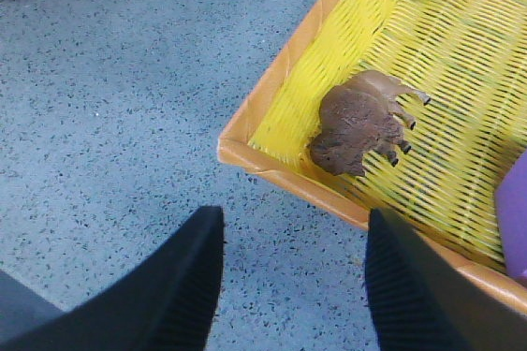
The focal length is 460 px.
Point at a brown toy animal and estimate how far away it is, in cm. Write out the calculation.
Pixel: (358, 124)
Edges: (320, 107), (409, 144)
Span in pixels = √((409 − 320)² + (144 − 107)²) = 96 px
Real span ≈ 6.0 cm
Depth = focal length × real span ÷ span in pixels = 460 × 6.0 ÷ 96 = 28.8 cm
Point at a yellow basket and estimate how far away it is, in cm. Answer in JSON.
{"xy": [481, 45], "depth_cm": 36.4}
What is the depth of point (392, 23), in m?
0.366
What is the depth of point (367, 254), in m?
0.131
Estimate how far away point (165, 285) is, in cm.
8.7
